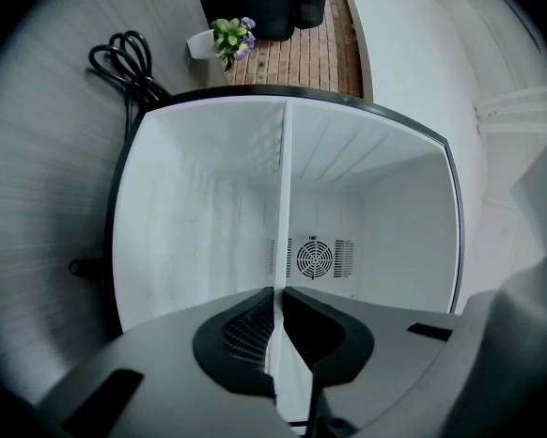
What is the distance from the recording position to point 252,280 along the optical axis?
29.4 centimetres

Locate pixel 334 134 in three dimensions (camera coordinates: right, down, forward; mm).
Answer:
(75, -105, 153)

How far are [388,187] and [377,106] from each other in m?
0.168

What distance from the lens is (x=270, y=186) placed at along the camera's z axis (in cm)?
31.5

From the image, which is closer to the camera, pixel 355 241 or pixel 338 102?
pixel 338 102

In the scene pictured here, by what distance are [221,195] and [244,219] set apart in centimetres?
7.7

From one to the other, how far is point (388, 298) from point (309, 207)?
9.79 inches

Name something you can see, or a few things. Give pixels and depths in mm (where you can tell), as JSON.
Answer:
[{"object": "round fan grille", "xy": [314, 258], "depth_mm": 299}, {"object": "coiled black cable", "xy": [129, 59]}]

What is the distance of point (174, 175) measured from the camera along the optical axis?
0.590 ft

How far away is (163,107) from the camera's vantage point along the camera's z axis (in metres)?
0.117

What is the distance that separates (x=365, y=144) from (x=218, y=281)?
36.7 centimetres

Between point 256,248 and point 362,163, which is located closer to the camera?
point 362,163

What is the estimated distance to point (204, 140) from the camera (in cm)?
17.1

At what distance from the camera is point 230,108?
124 millimetres

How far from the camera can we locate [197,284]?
25.8 centimetres

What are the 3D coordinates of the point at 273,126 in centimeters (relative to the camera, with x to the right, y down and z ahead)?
(-0.1, -10.8, 14.8)

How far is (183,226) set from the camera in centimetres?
21.6

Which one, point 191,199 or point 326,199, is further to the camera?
point 326,199
